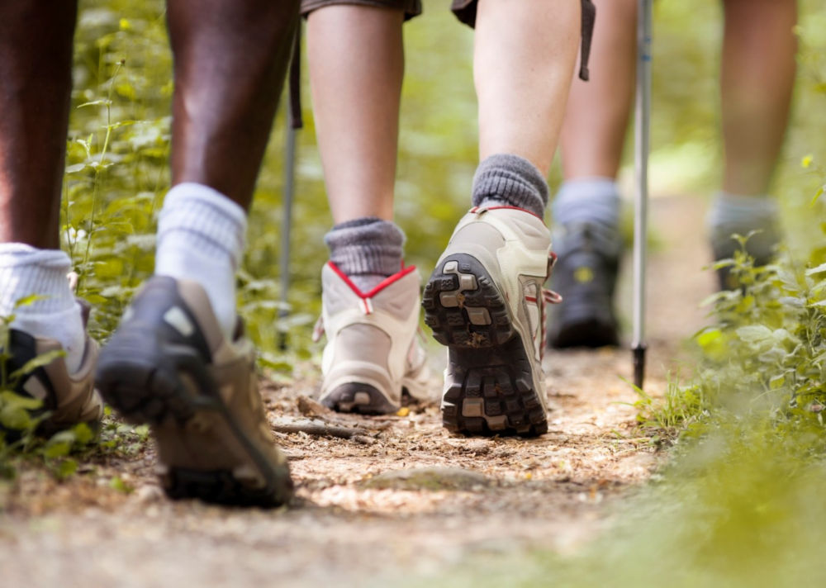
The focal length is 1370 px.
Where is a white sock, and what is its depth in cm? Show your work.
Position in the image: (203, 245)
Endpoints: (185, 184), (230, 338)
Size in the image = sqrt((230 - 185)**2 + (338 - 184)**2) = 160 px
Real size ~ 14.1 cm
Distance = focal length * real size / size in the image = 1370 * 14.1 / 160 = 120.7 cm
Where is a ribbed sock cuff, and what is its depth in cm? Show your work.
Position in the image: (201, 223)
Endpoints: (161, 211), (245, 235)
Size in the image = sqrt((245 - 161)**2 + (235 - 211)**2) = 87 px
Real size ~ 7.7 cm
Distance = focal length * real size / size in the image = 1370 * 7.7 / 87 = 121.3 cm
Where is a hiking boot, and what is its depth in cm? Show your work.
Position in the image: (193, 398)
Endpoints: (137, 294), (254, 504)
Size in the image = sqrt((254 - 137)**2 + (504 - 294)**2) = 240 px
Real size ~ 20.5 cm
Distance = focal length * real size / size in the image = 1370 * 20.5 / 240 = 117.0 cm
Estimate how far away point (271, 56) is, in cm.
124.3
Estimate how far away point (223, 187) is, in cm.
121.9
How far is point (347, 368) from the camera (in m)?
1.751
